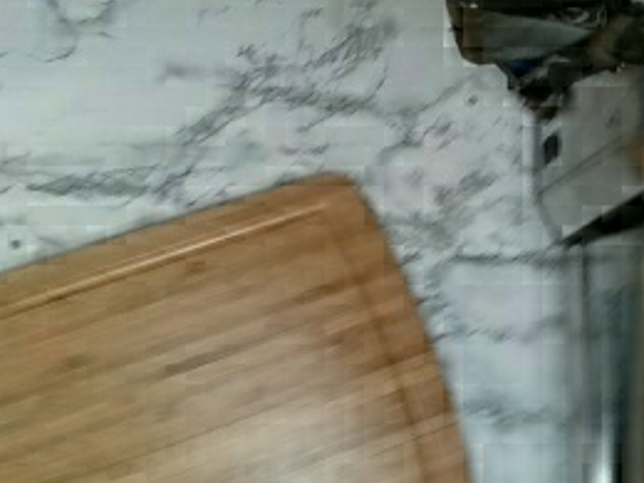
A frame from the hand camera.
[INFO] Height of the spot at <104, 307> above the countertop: 17 millimeters
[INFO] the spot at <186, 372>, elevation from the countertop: 17 millimeters
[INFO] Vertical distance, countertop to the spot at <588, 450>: 22 millimeters
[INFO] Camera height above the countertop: 474 millimeters
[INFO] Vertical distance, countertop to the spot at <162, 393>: 17 millimeters
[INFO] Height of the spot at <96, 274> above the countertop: 17 millimeters
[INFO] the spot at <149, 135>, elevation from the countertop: 0 millimeters
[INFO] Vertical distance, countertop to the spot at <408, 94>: 0 millimeters
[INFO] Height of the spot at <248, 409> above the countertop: 16 millimeters
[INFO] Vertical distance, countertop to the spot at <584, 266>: 63 millimeters
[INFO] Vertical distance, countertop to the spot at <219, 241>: 17 millimeters
